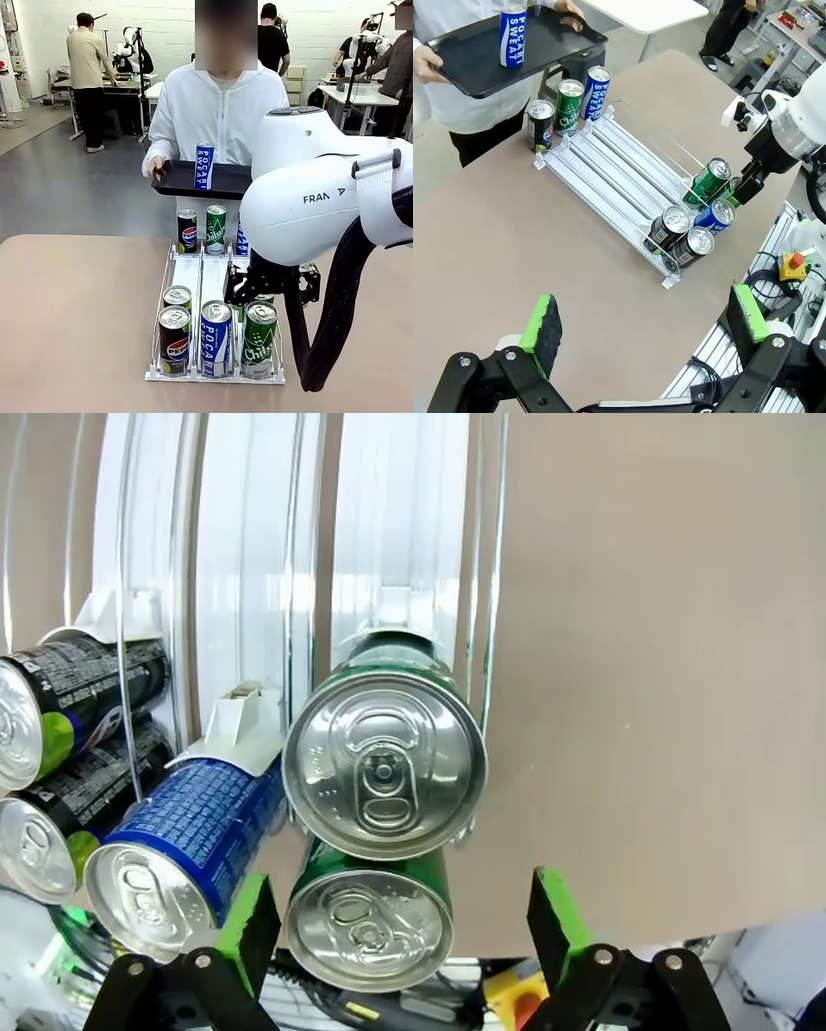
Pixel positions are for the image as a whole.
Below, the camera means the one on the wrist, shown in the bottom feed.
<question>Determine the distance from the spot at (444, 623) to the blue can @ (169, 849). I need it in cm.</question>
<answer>16.9</answer>
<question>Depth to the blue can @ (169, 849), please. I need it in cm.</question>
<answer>12.8</answer>
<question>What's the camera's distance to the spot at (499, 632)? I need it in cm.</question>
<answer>24.6</answer>
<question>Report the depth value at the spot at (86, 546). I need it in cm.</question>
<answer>22.1</answer>
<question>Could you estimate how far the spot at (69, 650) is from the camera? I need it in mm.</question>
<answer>157</answer>
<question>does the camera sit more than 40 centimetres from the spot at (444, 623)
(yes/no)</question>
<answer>No</answer>
